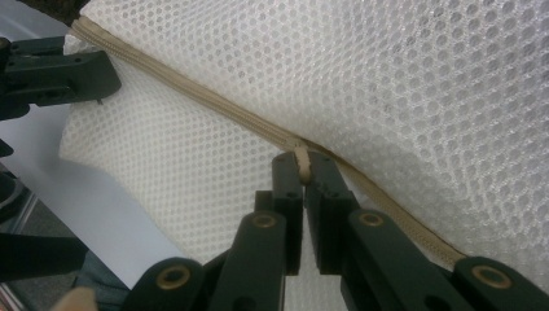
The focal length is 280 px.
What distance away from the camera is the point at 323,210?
74mm

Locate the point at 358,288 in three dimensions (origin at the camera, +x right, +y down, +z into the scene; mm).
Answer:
(19, 30, 64)

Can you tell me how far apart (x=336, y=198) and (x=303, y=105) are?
0.044 meters

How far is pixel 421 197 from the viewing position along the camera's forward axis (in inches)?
3.59

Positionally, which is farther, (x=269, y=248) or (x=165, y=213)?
(x=165, y=213)

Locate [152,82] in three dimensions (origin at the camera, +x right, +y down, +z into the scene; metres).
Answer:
(-0.056, -0.034, 0.129)

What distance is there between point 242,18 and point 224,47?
2.0cm

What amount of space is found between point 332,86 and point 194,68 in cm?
5.8

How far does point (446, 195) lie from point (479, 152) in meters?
0.021

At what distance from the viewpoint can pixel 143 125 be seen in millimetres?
145

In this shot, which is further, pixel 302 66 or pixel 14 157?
pixel 14 157

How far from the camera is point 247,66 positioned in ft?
0.348

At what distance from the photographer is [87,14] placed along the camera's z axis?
0.123 meters

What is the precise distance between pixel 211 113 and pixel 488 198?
4.57 inches

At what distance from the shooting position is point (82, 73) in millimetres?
129

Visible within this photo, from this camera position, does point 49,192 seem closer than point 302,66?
No

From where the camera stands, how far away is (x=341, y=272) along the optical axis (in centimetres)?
7.4

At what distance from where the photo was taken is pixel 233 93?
4.41 inches

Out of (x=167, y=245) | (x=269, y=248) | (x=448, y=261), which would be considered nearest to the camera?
(x=269, y=248)

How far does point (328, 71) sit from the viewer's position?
115 millimetres

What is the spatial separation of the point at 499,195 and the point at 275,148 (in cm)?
8.5

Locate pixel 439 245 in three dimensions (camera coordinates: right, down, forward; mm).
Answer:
(56, 30, 94)

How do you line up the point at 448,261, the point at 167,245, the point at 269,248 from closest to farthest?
the point at 269,248, the point at 448,261, the point at 167,245
